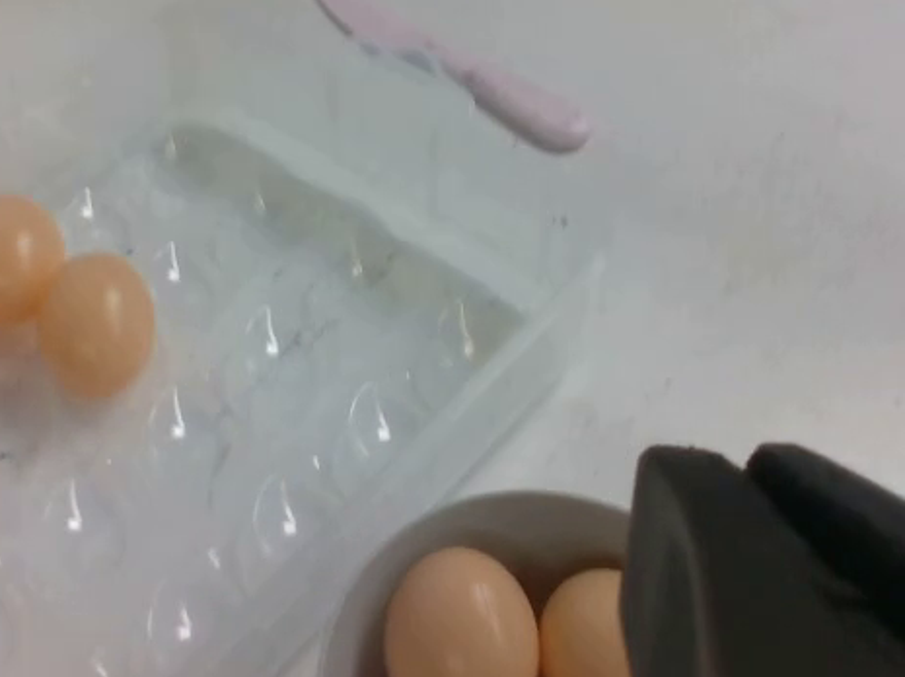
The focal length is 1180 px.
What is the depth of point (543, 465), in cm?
38.8
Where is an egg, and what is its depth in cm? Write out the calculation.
Pixel: (462, 627)
Edges: (384, 642), (538, 642)
Apparent size = 538 − 384 = 154 px
True size ≈ 3.8 cm
Distance from the camera = focal length × true size / apparent size = 1180 × 3.8 / 154 = 29.1 cm
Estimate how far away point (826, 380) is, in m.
0.398
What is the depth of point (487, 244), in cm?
46.5
